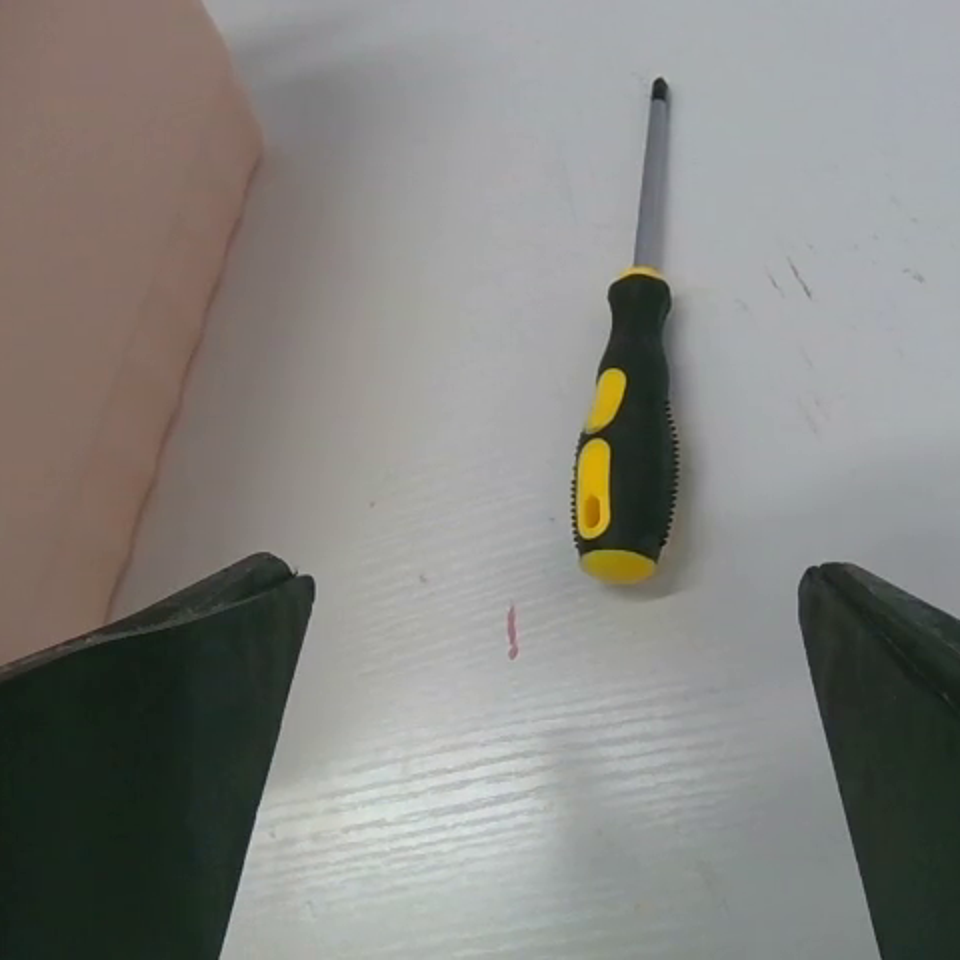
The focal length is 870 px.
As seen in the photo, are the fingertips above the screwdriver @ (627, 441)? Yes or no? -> No.
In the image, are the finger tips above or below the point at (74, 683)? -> In the image, the finger tips are above the point at (74, 683).
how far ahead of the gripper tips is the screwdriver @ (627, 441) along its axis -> Estimated 3.1in.
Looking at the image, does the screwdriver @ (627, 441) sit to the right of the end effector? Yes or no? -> Yes.
